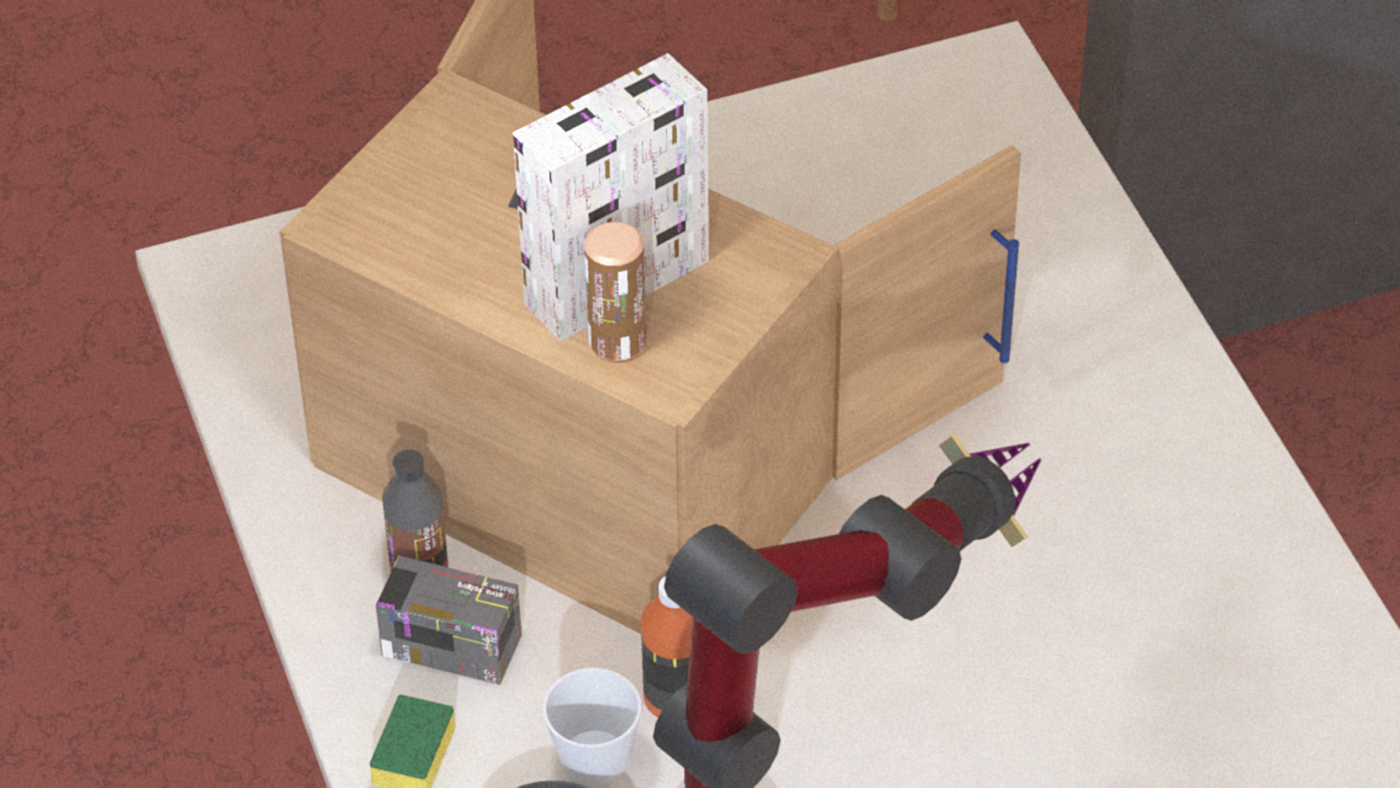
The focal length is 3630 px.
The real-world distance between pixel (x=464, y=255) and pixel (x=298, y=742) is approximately 1.18 m.
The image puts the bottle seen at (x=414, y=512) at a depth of 3.47 m.
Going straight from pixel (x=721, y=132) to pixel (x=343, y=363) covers 0.66 m.
